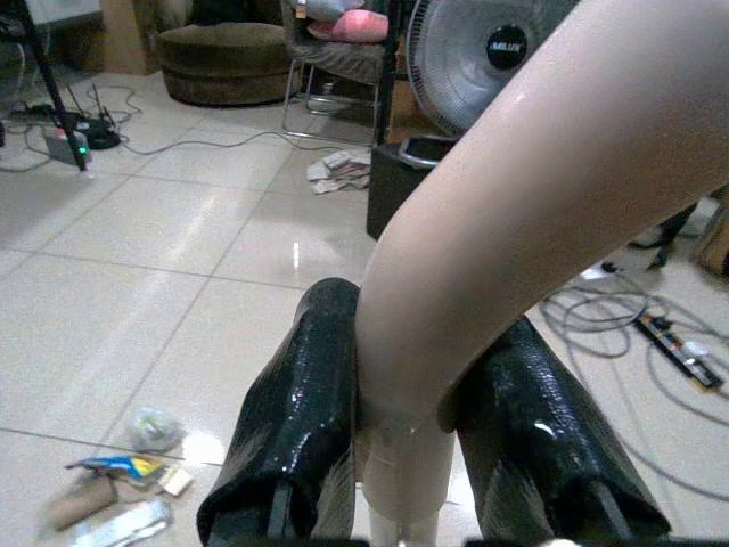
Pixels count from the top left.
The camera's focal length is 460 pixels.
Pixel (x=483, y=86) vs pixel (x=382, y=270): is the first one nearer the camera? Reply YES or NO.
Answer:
NO.
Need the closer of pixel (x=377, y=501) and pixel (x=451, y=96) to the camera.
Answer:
Pixel (x=377, y=501).
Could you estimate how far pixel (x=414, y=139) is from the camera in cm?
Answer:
123.9 centimeters.
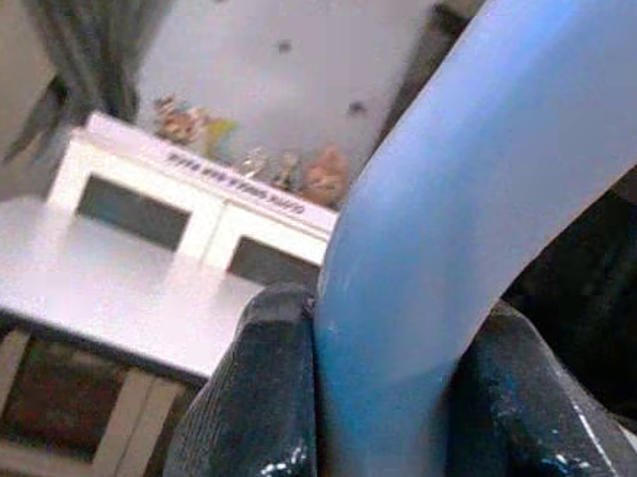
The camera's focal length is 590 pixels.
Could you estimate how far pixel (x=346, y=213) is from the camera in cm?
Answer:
6.9 centimeters.
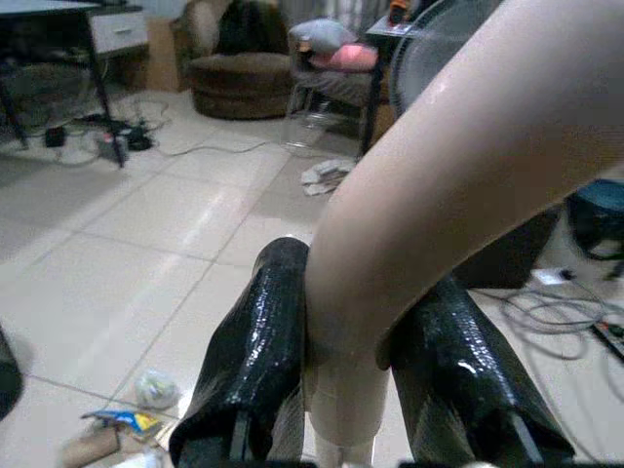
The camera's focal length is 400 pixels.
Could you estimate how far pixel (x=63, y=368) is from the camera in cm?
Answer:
91.4 centimeters.
